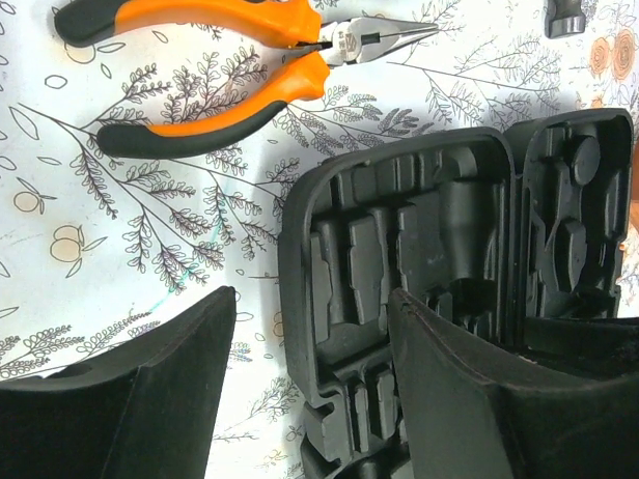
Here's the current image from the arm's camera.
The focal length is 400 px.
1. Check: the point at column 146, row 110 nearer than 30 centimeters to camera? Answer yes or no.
Yes
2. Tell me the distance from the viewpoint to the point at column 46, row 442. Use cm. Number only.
5.2
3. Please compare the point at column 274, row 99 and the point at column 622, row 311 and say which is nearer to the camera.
point at column 274, row 99
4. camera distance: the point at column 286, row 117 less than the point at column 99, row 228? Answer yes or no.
No
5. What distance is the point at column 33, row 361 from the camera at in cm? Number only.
14.5
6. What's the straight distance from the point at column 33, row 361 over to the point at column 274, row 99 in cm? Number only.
13.3
